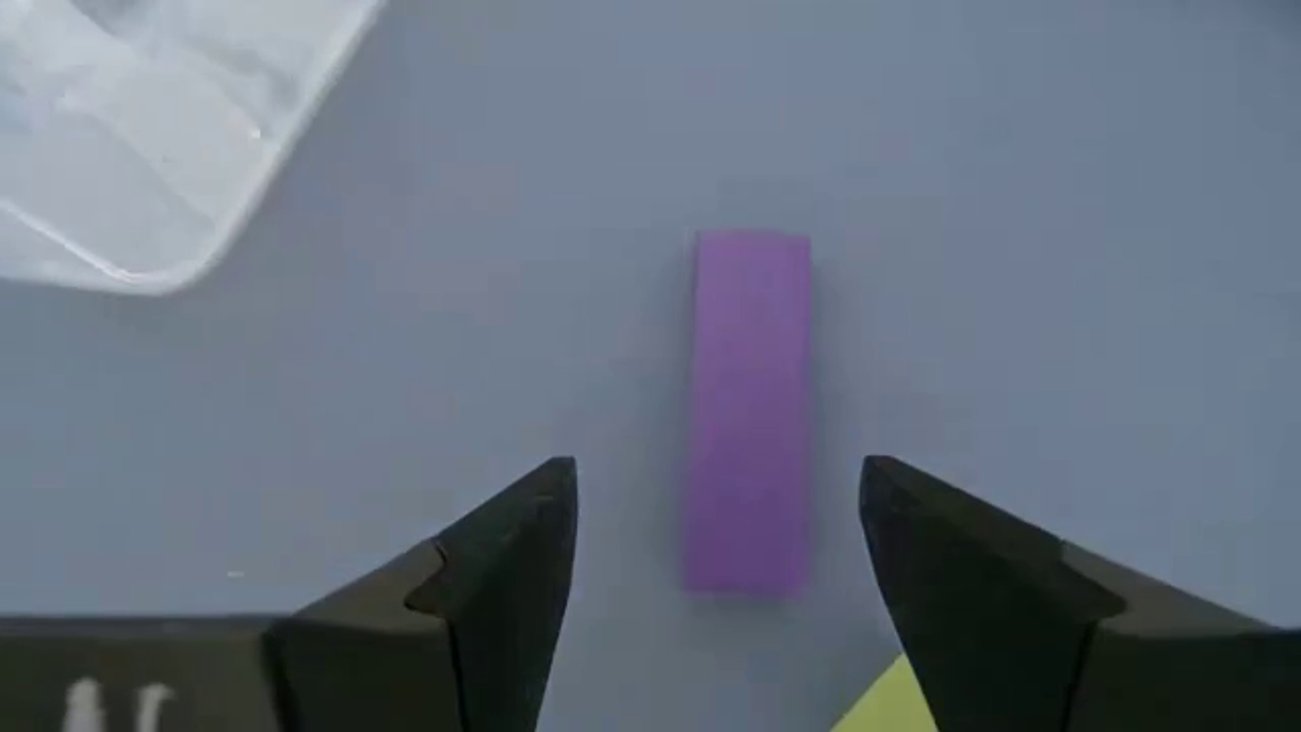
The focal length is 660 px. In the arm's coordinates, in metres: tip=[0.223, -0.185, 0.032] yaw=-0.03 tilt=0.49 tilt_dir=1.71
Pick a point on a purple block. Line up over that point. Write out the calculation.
Purple block: at (747, 468)
Going straight down, the gripper lands at: (715, 476)
Gap right in the image ~ 0.006 m
Gap up in the image ~ 0.002 m
Image right, in the arm's axes = (cos(yaw), sin(yaw)) = (cos(-0.03), sin(-0.03)) = (1.000, -0.030)
Image up, in the arm's axes = (-sin(yaw), cos(yaw)) = (0.030, 1.000)
Move = gap right * image right + gap up * image up = 0.006 * (1.000, -0.030) + 0.002 * (0.030, 1.000) = (0.006, 0.002) m
Goal = tip + move = (0.223, -0.185) + (0.006, 0.002) = (0.229, -0.183) m
Length of the move = sqrt(0.006**2 + 0.002**2) = 0.006 m
Lined up before moving (within 0.02 m)? 0.006 < 0.02, so yes
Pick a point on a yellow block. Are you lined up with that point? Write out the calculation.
Yellow block: at (897, 700)
Going straight down, the gripper lands at: (715, 476)
Gap right in the image ~ 0.037 m
Gap up in the image ~ -0.047 m
Image right, in the arm's axes = (cos(yaw), sin(yaw)) = (cos(-0.03), sin(-0.03)) = (1.000, -0.030)
Image up, in the arm's axes = (-sin(yaw), cos(yaw)) = (0.030, 1.000)
Move = gap right * image right + gap up * image up = 0.037 * (1.000, -0.030) + (-0.047) * (0.030, 1.000) = (0.036, -0.048) m
Goal = tip + move = (0.223, -0.185) + (0.036, -0.048) = (0.259, -0.233) m
Length of the move = sqrt(0.036**2 + (-0.048)**2) = 0.060 m
Lined up (within 0.02 m)? 0.060 >= 0.02, so no
